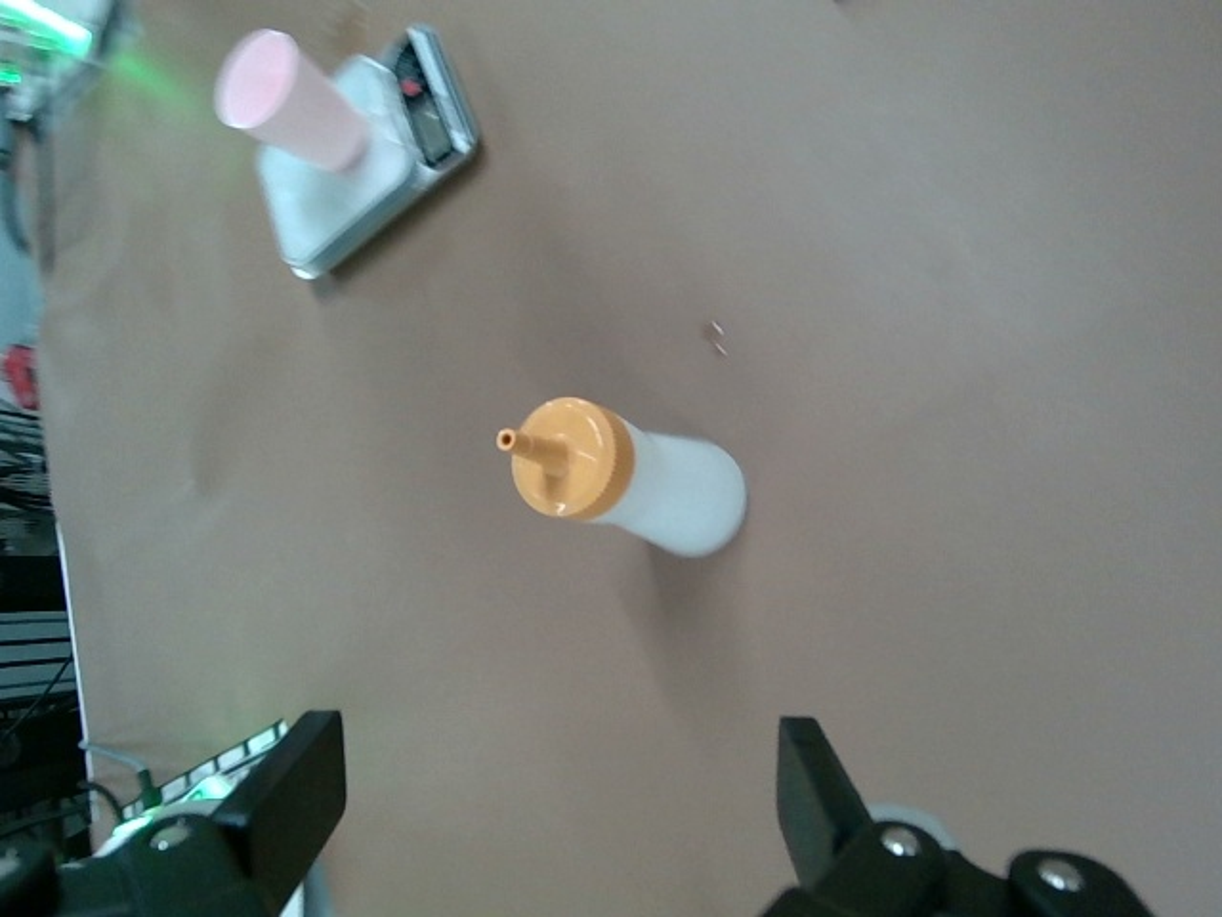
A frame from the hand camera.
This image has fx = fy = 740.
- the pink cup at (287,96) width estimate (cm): 6.7
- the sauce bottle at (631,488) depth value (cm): 32.7
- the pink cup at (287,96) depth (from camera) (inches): 20.6
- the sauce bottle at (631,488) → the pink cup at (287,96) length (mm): 412
